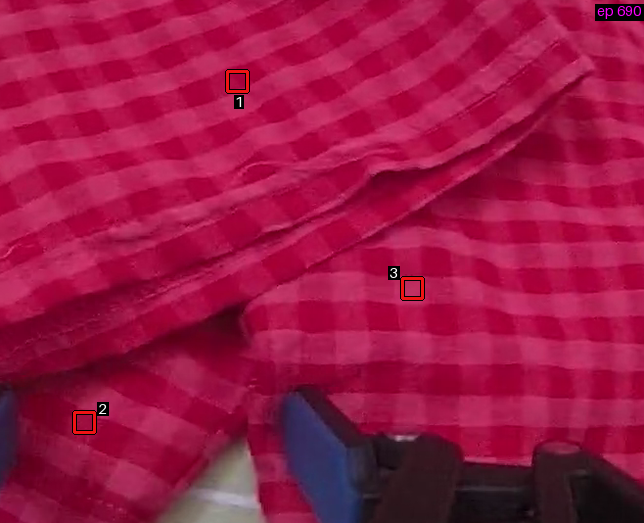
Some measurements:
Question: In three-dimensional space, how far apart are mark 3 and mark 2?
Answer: 7.9 cm

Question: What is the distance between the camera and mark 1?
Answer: 18.6 cm

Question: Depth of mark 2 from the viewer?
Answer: 14.8 cm

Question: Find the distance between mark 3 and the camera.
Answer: 16.9 cm

